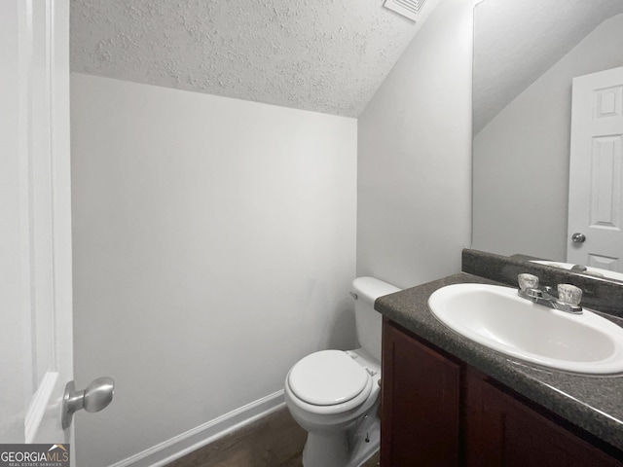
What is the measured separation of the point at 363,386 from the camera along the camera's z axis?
1216 mm

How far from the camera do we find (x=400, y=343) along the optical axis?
868 mm

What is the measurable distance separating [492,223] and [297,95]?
1.17m

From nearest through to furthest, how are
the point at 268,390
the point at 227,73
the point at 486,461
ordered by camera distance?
the point at 486,461, the point at 227,73, the point at 268,390

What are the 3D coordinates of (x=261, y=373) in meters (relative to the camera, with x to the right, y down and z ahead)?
(-0.30, 0.83, 1.60)

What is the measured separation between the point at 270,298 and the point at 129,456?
3.12ft

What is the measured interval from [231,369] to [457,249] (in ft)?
4.44

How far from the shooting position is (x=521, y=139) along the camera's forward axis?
107 centimetres

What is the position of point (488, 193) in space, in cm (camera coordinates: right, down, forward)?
(78, -18, 118)

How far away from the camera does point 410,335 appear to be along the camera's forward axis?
84cm

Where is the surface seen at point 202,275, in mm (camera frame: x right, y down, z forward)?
(-555, 216, 1371)

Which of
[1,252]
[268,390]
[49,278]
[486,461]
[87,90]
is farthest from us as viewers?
[268,390]

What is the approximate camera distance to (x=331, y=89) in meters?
1.52

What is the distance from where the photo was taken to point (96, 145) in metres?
1.09

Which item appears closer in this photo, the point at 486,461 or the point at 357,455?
the point at 486,461

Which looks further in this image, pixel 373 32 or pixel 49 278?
pixel 373 32

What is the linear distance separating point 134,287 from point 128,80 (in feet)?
2.92

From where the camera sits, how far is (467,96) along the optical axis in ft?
3.97

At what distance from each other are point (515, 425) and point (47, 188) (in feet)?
3.30

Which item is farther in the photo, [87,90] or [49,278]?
[87,90]

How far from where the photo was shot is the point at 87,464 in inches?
45.7

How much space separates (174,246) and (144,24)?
89cm

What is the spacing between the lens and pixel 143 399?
49.7 inches
